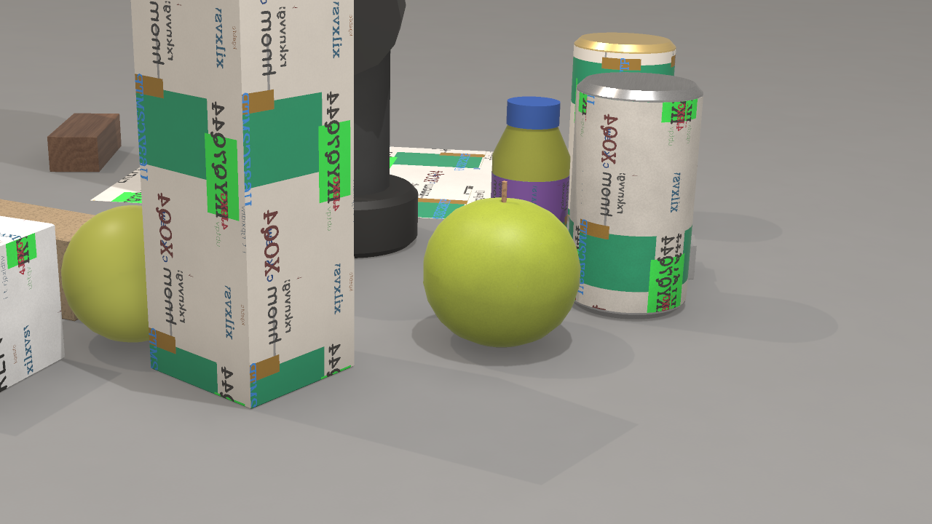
The camera depth at the spot at (922, 30) is 1911 millimetres.
Measured point to point, the can at (634, 191) and the block at (84, 143) are 472 millimetres apart.
distance from the spot at (361, 316) to the spot at (743, 314) is roughly 206 millimetres
Measured from the camera, the block at (84, 143) is 929 millimetres away.
The Euclidean distance from the spot at (792, 70) to the spot at (866, 75) measures 84 millimetres.
The distance from the spot at (386, 172) to the spot at (811, 76) is 840 millimetres.
The z-distance from the camera to the can at (634, 191) is 639 millimetres.
The spot at (792, 70) lies at roughly 1493 millimetres from the camera.
